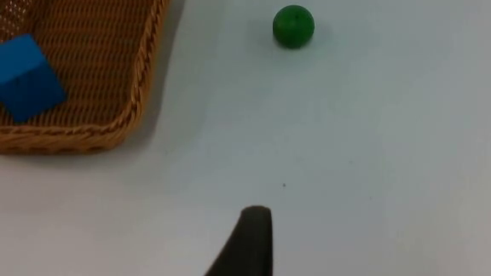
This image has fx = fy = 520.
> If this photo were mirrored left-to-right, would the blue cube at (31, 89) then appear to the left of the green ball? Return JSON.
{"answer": "no"}
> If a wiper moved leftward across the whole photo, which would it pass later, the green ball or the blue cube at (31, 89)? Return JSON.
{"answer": "the blue cube"}
